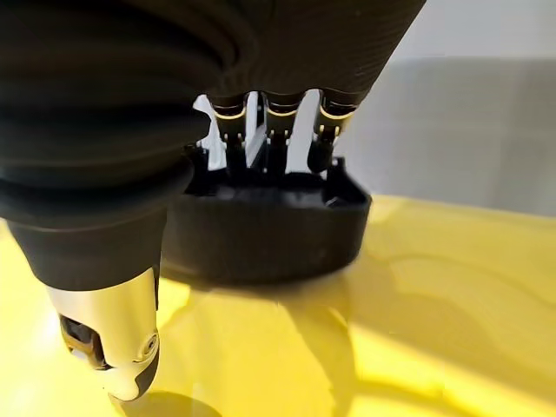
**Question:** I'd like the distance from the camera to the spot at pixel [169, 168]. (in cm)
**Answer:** 6.7 centimeters

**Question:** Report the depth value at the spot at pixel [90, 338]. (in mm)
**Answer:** 83 millimeters

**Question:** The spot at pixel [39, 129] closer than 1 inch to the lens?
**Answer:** No

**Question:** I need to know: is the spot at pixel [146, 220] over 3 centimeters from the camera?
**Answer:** Yes

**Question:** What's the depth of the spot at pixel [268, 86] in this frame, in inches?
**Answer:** 3.4 inches

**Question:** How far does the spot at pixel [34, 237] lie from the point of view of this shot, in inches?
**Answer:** 2.4 inches

